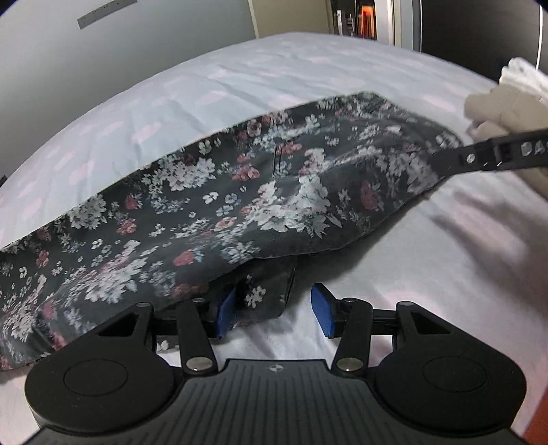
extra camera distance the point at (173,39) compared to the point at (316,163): 104.9 centimetres.
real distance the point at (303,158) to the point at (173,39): 176.3 centimetres.
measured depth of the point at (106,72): 117.4 centimetres.
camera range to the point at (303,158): 24.7 centimetres.
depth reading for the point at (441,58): 120.0 centimetres.
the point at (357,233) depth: 17.0 centimetres.
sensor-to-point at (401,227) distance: 18.8 centimetres.
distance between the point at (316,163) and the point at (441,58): 184.0 centimetres.
